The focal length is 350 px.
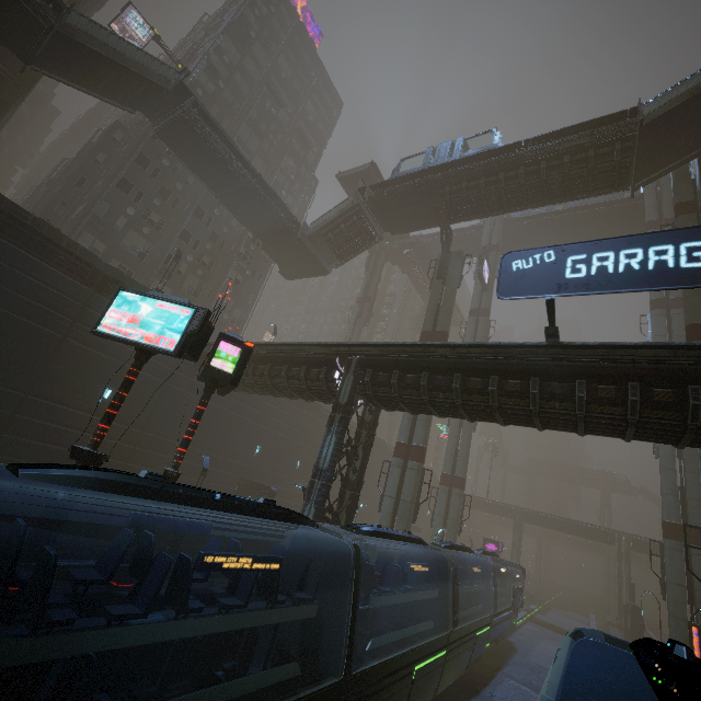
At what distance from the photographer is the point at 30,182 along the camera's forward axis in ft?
210

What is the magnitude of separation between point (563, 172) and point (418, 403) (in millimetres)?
19038

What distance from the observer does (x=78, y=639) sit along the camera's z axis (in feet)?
13.2

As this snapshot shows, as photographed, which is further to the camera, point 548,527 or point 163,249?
point 548,527

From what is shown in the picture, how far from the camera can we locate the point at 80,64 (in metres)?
20.8

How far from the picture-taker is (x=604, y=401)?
1108 cm

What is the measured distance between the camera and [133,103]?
24594 mm

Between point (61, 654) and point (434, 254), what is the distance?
5349 centimetres

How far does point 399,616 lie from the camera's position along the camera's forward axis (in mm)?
14953

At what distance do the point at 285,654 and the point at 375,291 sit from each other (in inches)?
1759

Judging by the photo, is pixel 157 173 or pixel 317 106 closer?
pixel 157 173

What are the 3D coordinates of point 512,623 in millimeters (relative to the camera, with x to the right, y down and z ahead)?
(11675, 19748, 25328)

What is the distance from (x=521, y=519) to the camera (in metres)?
57.6

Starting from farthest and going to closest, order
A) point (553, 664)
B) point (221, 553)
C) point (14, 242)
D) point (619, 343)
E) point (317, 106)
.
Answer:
point (317, 106), point (553, 664), point (14, 242), point (619, 343), point (221, 553)

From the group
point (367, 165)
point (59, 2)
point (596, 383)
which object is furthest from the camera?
point (367, 165)

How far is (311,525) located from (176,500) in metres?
3.87

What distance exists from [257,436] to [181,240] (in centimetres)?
1990

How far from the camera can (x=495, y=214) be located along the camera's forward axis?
26891mm

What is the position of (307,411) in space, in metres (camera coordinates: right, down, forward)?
(-4.24, 5.96, 34.34)

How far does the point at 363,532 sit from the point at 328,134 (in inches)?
2278

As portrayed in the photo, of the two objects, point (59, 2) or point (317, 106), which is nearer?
point (59, 2)

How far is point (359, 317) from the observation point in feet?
153

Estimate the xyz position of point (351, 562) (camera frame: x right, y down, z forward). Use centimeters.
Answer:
(1, 533, 882)
